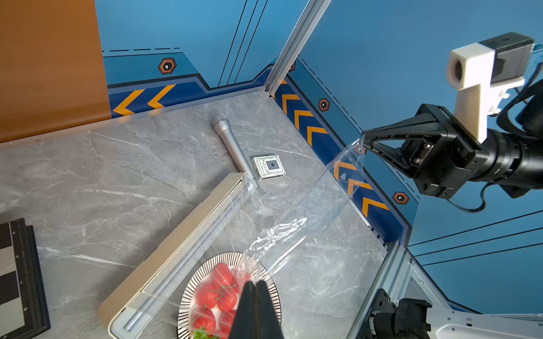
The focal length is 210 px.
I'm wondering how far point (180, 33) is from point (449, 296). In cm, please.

108.2 cm

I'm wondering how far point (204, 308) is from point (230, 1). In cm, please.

61.4 cm

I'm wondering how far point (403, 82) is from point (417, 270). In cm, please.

58.1 cm

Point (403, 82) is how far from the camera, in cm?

62.3 cm

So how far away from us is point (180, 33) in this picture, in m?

0.465 m

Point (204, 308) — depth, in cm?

36.9 cm

